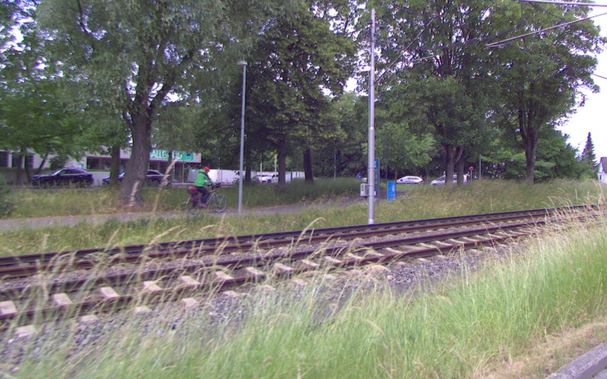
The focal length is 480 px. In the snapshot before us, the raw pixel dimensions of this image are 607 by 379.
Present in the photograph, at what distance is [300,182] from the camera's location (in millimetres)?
32822

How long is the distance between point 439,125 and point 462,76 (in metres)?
3.10

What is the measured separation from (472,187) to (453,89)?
22.4 ft

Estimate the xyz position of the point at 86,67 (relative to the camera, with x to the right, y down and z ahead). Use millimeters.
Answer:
(-8175, -4435, 18371)

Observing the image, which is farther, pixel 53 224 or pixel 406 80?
pixel 406 80

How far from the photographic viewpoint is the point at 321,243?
40.7 ft

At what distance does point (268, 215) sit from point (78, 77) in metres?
8.69

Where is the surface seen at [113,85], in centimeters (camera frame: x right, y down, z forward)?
(-708, -375, 1808)

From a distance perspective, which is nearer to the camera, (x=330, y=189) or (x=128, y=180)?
(x=128, y=180)

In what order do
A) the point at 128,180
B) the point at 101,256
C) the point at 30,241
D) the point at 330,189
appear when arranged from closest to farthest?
1. the point at 101,256
2. the point at 30,241
3. the point at 128,180
4. the point at 330,189

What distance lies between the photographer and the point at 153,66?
18.7 m

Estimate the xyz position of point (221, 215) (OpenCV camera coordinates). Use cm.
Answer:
(-307, 95, 1838)

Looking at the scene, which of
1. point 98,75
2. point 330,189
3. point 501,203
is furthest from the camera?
point 330,189

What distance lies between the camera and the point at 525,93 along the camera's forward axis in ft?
116

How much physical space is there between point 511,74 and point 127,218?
24494mm

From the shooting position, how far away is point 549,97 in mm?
33495

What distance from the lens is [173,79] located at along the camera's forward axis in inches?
775

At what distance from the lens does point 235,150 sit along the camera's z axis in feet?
100

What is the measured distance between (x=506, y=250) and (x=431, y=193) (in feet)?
52.6

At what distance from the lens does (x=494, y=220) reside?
18020 mm

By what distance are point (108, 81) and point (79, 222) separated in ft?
19.4

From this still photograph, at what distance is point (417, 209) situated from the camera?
24.1 metres
